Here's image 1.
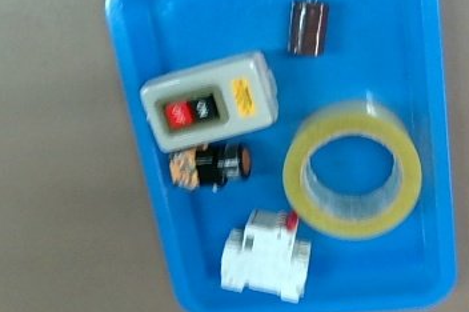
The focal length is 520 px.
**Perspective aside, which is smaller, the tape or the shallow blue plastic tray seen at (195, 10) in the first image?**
the tape

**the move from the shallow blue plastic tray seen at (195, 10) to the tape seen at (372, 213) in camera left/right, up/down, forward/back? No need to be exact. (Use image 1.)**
0.15 meters to the right; 0.17 meters down; 0.00 meters forward

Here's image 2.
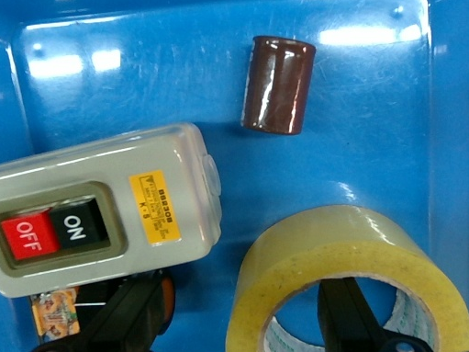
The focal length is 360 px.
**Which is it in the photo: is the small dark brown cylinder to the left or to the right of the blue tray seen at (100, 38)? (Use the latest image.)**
right

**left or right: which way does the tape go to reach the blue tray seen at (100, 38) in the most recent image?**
left

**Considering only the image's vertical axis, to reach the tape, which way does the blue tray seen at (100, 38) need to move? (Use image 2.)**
down

